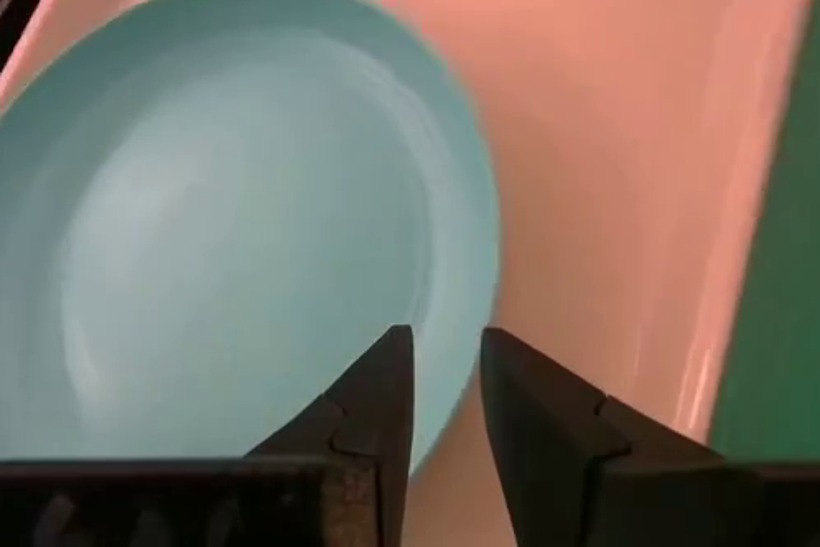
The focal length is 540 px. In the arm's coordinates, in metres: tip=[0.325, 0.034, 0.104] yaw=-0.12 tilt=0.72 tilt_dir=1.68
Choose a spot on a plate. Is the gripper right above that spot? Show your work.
Plate: at (198, 236)
Where the gripper would land: (483, 397)
Error right in the picture ≈ -0.136 m
Error up in the picture ≈ 0.080 m
Picture right, in the arm's axes = (cos(yaw), sin(yaw)) = (cos(-0.12), sin(-0.12)) = (0.993, -0.120)
Picture up, in the arm's axes = (-sin(yaw), cos(yaw)) = (0.120, 0.993)
Move = error right * picture right + error up * picture up = -0.136 * (0.993, -0.120) + 0.080 * (0.120, 0.993) = (-0.125, 0.096) m
Target = tip + move = (0.325, 0.034) + (-0.125, 0.096) = (0.200, 0.130) m
Length of the move = sqrt((-0.125)^2 + 0.096^2) = 0.158 m
Lined up (within 0.02 m)? 0.158 >= 0.02, so no
